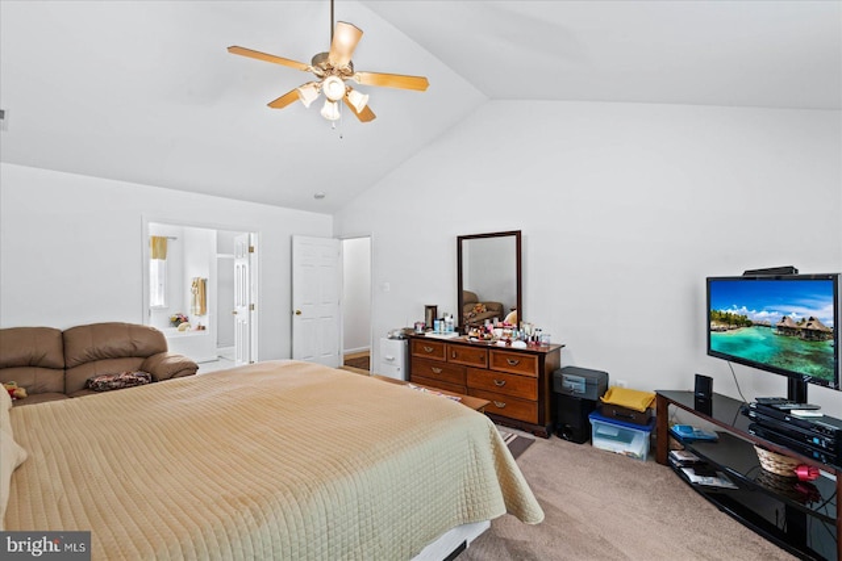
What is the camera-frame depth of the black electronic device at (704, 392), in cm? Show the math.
Opposite edges: (703, 374), (702, 413)
Physical size parallel to the image plane ≈ 26.7 cm
Apparent size = √((703 − 702)² + (413 − 374)²) = 39 px
Focal length ≈ 380 px
Depth = focal length × physical size ÷ apparent size = 380 × 26.7 ÷ 39 = 260.2 cm
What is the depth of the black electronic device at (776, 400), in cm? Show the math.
Opposite edges: (755, 400), (790, 400)
Physical size parallel to the image plane ≈ 20.5 cm
Apparent size = 790 − 755 = 35 px
Depth = focal length × physical size ÷ apparent size = 380 × 20.5 ÷ 35 = 222.6 cm
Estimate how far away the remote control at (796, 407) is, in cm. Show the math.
Opposite edges: (771, 406), (820, 407)
Physical size parallel to the image plane ≈ 26.3 cm
Apparent size = √((820 − 771)² + (407 − 406)²) = 49 px
Depth = focal length × physical size ÷ apparent size = 380 × 26.3 ÷ 49 = 204.0 cm
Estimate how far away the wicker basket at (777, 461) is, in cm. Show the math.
Opposite edges: (754, 448), (801, 464)
Physical size parallel to the image plane ≈ 27.6 cm
Apparent size = √((801 − 754)² + (464 − 448)²) = 50 px
Depth = focal length × physical size ÷ apparent size = 380 × 27.6 ÷ 50 = 209.8 cm
